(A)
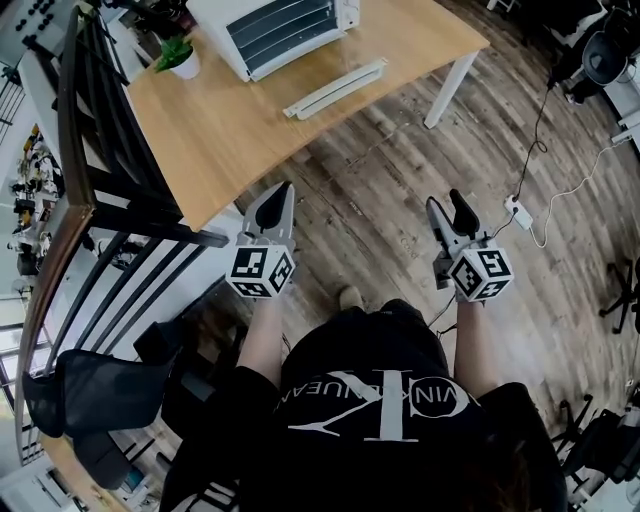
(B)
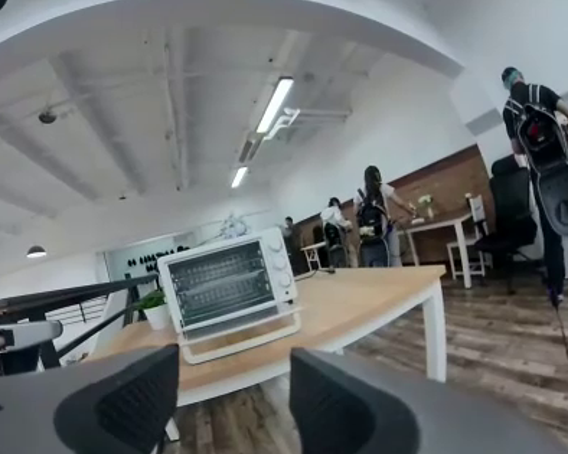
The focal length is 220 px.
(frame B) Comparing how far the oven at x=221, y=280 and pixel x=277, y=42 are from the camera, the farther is pixel x=277, y=42.
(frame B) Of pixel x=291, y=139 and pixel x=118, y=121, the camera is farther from pixel x=291, y=139.
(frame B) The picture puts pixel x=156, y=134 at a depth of 3.56 m.
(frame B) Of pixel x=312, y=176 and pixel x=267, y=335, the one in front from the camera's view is pixel x=267, y=335.
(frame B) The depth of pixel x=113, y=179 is 4.37 m.
